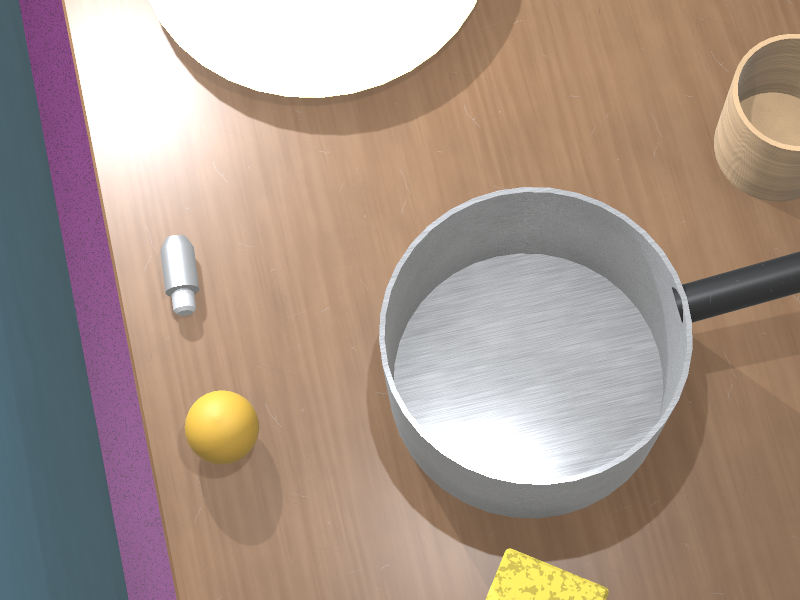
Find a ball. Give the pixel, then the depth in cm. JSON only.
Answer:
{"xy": [221, 427], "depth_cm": 102.5}

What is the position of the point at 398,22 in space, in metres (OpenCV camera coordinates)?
(-0.001, -0.175, 1.144)

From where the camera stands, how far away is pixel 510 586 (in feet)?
3.30

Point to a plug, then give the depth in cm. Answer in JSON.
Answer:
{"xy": [180, 273], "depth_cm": 107.9}

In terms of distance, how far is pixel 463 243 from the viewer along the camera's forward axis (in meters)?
1.06

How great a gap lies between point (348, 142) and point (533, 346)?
175mm

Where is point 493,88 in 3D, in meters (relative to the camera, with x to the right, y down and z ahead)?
(0.059, -0.133, 1.136)

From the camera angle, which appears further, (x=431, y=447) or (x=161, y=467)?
(x=161, y=467)

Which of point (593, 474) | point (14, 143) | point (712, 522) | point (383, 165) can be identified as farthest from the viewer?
point (14, 143)

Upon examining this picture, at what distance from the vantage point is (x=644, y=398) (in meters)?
1.06

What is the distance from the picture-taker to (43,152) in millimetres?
2075

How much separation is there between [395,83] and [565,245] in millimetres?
158

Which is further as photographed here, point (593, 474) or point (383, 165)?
point (383, 165)

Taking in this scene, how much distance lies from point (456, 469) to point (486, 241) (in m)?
0.16

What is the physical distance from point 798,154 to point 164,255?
37.7 centimetres

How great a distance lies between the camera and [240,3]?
45.49 inches

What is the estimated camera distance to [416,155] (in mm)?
1123

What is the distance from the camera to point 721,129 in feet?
3.58

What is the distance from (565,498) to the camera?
100.0 centimetres
